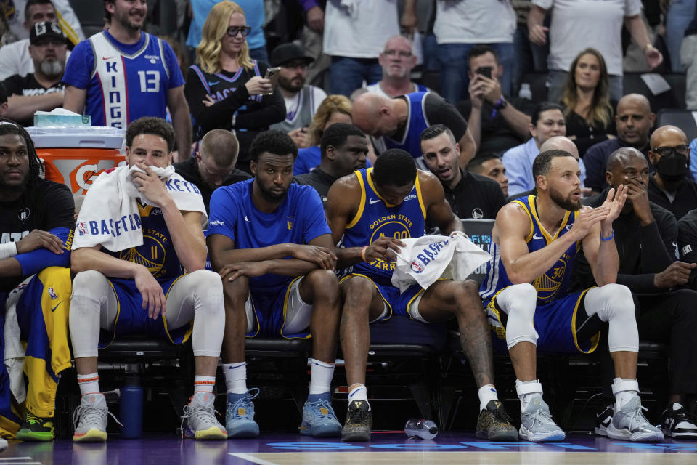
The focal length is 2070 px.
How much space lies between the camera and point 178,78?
1430 centimetres

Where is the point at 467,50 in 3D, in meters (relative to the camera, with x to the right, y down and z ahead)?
(1.09, -1.66, 18.89)

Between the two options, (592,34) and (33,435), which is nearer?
(33,435)

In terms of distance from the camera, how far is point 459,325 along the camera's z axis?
36.1 ft

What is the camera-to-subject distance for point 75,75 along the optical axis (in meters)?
13.7

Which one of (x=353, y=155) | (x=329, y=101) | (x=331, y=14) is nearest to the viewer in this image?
(x=353, y=155)

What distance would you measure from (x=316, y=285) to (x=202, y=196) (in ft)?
8.77

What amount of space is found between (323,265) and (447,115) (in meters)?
4.38

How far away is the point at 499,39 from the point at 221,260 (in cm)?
829

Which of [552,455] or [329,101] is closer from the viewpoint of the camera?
[552,455]

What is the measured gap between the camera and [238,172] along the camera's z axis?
13.7 metres

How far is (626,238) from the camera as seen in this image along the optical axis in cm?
1234

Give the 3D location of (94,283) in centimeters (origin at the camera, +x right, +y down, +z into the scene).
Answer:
(-126, 25, 1019)

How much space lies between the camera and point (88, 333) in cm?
1008

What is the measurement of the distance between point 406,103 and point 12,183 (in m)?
5.01

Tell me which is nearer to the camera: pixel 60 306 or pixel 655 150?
pixel 60 306

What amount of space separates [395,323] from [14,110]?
4.89m

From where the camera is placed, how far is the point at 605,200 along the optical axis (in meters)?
12.4

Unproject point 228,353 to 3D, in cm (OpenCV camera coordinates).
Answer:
(-62, 62, 1061)

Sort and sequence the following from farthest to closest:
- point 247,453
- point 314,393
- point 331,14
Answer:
point 331,14 > point 314,393 > point 247,453

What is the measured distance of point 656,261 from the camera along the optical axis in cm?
1205

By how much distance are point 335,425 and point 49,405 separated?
1.45m

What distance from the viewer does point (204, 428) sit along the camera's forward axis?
10047mm
